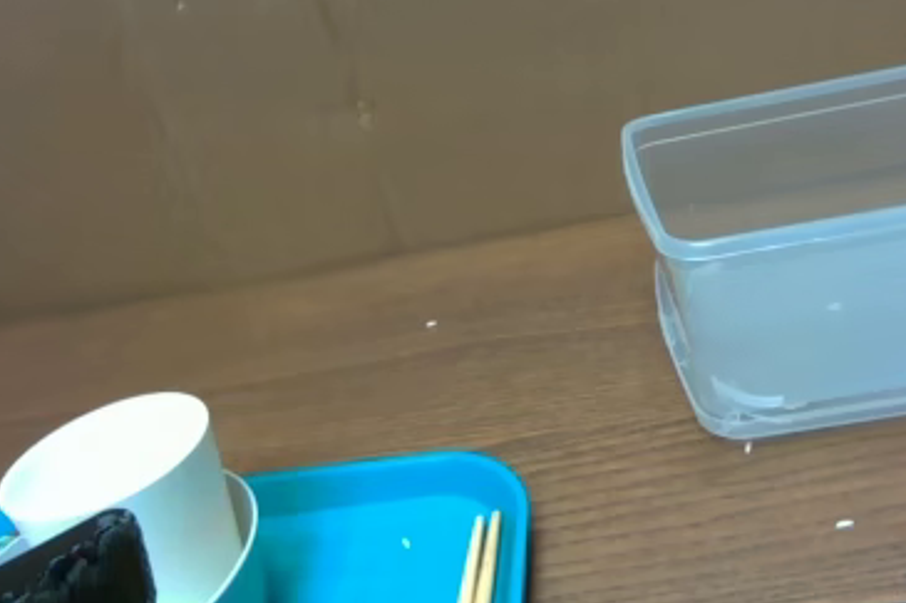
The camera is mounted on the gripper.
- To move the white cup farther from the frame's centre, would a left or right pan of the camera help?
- right
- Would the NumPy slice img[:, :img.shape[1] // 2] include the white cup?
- yes
